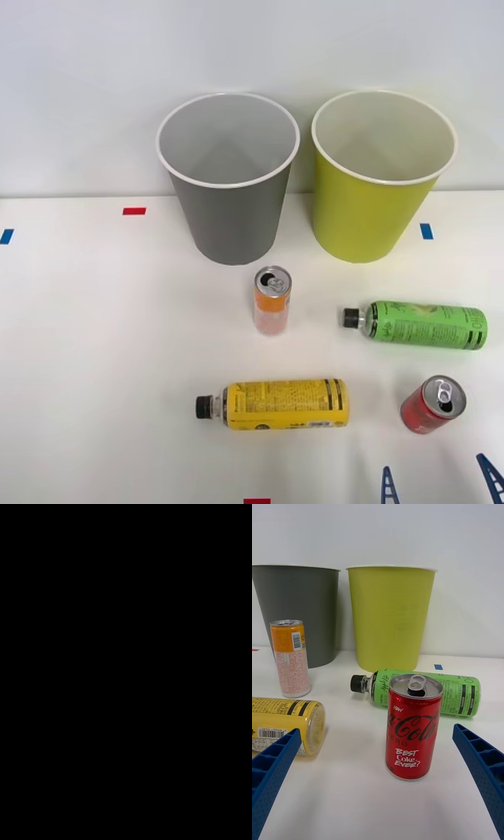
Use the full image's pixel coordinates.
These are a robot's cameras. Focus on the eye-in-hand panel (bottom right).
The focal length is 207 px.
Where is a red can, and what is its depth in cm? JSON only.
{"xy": [414, 733], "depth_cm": 19.2}
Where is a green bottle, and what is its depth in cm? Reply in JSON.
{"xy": [454, 694], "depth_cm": 30.7}
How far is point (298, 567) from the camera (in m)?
0.403
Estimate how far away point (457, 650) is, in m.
0.626
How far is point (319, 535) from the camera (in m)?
0.524
